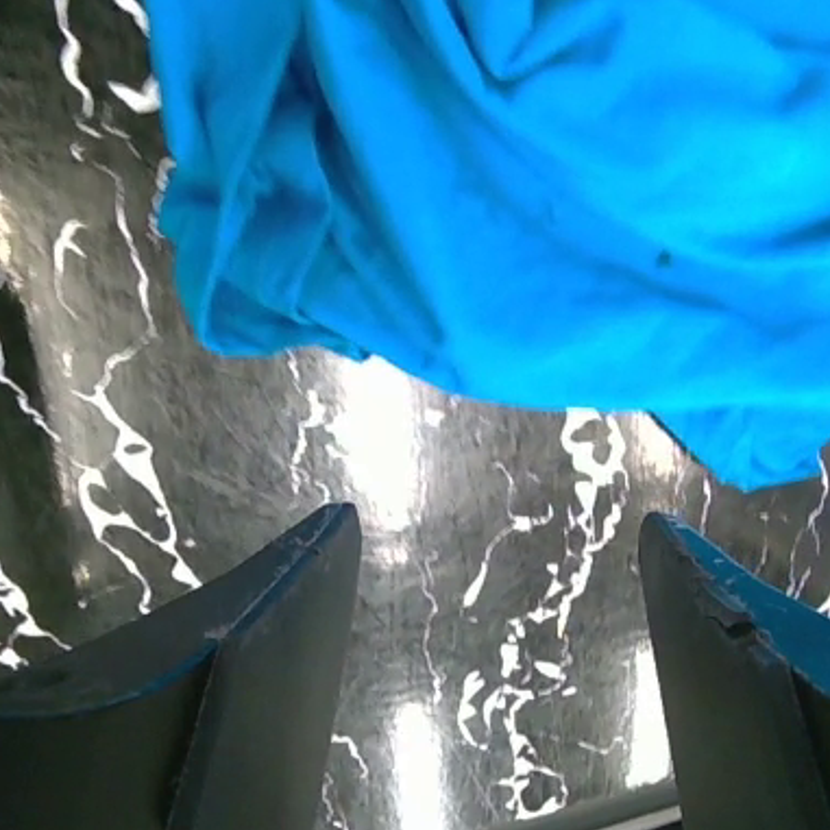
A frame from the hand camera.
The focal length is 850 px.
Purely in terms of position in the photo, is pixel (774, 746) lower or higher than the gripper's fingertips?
In the photo, pixel (774, 746) appears lower than the gripper's fingertips.
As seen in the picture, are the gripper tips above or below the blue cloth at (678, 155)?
In the picture, the gripper tips are below the blue cloth at (678, 155).
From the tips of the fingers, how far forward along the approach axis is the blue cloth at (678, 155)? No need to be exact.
Roughly 14 cm ahead of the tips.
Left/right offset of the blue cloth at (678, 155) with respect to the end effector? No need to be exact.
About 5 cm to the right, I think.
